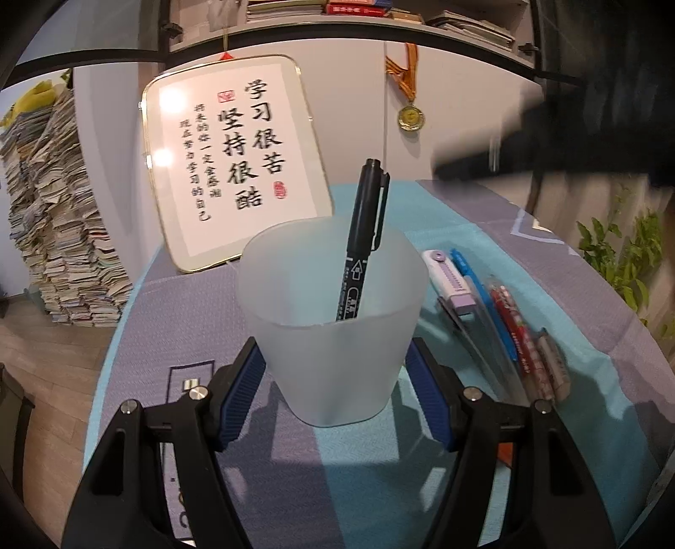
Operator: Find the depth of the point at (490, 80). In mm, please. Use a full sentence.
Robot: The distance from the camera to the point at (490, 80) is 445 mm.
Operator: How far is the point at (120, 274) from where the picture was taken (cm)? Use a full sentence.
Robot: The distance from the camera to the point at (120, 274) is 66.7 cm.
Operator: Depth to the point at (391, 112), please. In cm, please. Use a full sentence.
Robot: Along the camera's viewing axis, the point at (391, 112) is 50.5 cm out.
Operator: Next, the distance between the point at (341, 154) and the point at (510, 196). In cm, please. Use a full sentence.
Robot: A string stretched from the point at (341, 154) to the point at (510, 196) would measure 56.7 cm.
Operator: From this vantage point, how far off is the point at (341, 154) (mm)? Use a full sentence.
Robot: Looking through the camera, the point at (341, 154) is about 558 mm away.
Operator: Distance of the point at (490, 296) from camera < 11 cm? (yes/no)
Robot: no
